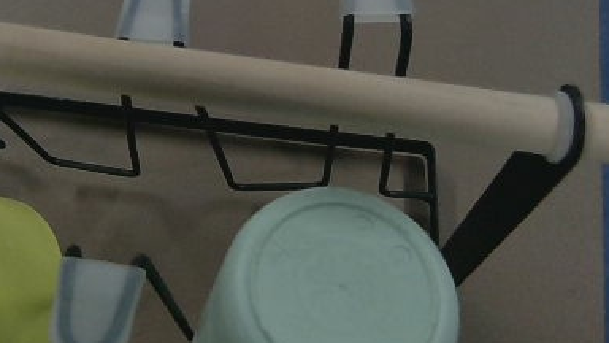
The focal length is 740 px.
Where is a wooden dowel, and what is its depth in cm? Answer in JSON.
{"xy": [265, 91], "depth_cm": 17.6}
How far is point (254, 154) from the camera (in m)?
0.36
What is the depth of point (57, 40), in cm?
18.3
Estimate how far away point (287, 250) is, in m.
0.18
